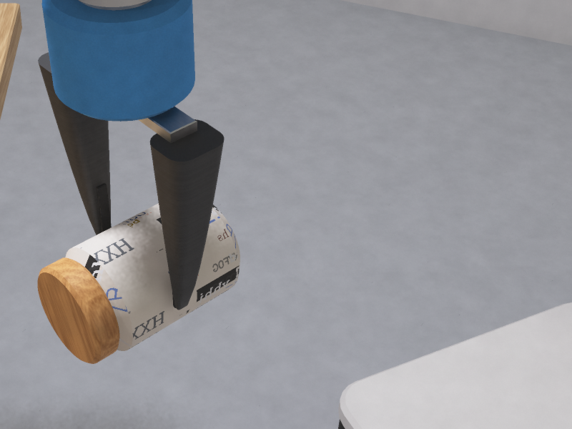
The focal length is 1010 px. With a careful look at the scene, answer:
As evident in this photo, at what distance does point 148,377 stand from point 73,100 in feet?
4.755

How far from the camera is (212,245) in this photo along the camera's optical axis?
1.761 ft

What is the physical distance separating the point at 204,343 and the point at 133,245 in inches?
55.85

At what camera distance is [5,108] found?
249.8cm

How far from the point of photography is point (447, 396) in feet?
4.074

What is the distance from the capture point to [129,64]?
0.426 meters

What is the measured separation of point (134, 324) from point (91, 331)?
0.074 ft

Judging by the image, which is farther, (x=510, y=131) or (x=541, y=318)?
(x=510, y=131)

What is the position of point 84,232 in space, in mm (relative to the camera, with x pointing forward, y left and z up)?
(2149, 428, -37)

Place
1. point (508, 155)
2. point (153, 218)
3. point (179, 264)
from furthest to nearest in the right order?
point (508, 155) → point (153, 218) → point (179, 264)

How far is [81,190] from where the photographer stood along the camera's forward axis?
1.768ft

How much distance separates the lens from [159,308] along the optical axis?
0.521 meters

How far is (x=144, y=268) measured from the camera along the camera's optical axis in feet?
1.689

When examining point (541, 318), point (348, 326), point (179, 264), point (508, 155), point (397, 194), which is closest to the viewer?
point (179, 264)

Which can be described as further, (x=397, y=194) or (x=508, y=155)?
(x=508, y=155)

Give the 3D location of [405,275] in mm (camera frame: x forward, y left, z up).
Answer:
(2109, -250, -128)

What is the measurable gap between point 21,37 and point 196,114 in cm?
60.3

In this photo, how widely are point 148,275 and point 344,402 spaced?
2.458ft

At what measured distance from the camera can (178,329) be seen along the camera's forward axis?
1.941m

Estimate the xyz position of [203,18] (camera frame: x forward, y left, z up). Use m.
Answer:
(2.930, 0.240, 0.568)

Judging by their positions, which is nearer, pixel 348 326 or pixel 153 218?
pixel 153 218

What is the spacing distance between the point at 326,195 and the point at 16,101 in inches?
32.75

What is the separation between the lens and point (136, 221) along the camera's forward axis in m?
0.536
